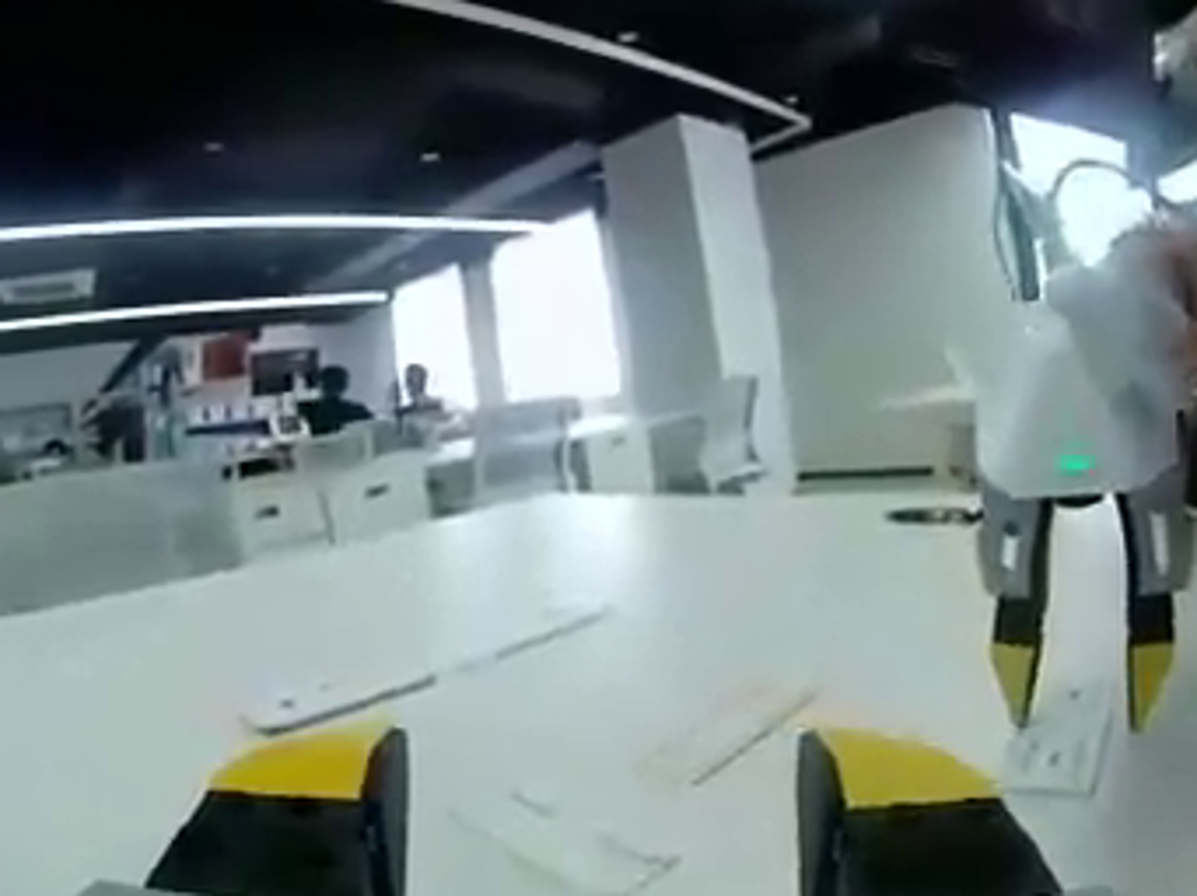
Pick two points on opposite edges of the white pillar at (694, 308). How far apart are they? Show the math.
Physical span ≈ 90.0 cm
Endpoints: (621, 318), (770, 298)
Apparent span = √((770 - 621)² + (318 - 298)²) = 150 px
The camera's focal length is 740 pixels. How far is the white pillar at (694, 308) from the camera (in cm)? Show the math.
Distance = focal length · physical span / apparent span = 740 · 90.0 / 150 = 444.0 cm
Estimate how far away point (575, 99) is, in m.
4.014
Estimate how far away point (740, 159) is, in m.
4.274
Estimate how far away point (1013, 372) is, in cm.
21.0
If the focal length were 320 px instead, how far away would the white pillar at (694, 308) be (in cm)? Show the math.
Distance = focal length · physical span / apparent span = 320 · 90.0 / 150 = 192.0 cm
